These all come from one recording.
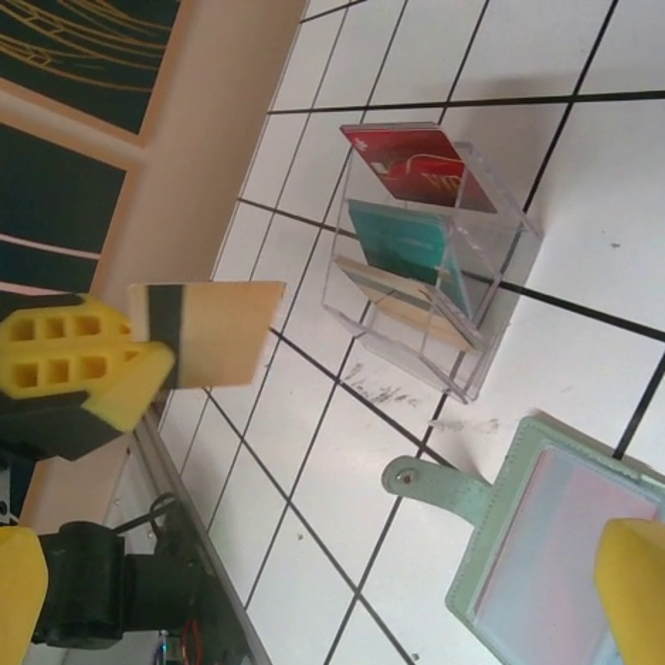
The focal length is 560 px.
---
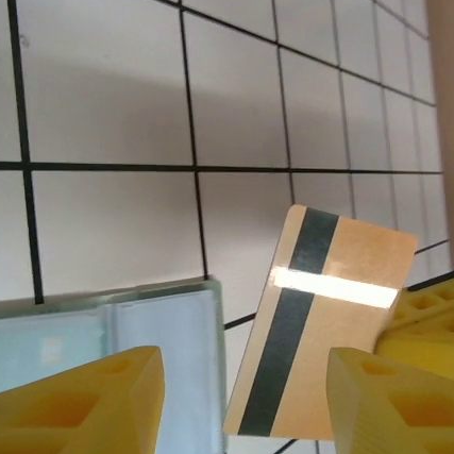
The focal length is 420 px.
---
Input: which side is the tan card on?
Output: right
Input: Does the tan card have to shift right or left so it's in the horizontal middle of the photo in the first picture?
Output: right
